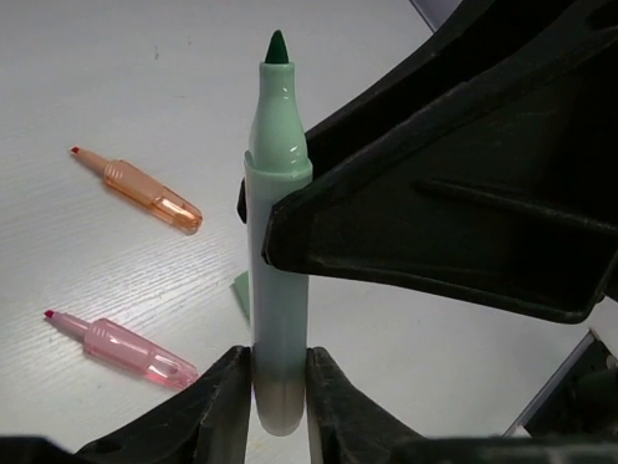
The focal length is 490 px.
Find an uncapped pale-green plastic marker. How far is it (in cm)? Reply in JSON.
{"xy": [280, 310], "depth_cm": 12.2}
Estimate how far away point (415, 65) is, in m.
0.125
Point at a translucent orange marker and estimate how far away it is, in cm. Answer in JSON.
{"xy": [148, 195], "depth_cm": 40.4}
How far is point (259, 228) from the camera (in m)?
0.111
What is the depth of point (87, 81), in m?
0.431
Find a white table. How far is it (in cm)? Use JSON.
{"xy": [42, 96], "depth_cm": 40.7}
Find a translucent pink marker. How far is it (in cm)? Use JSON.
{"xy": [123, 348], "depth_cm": 34.7}
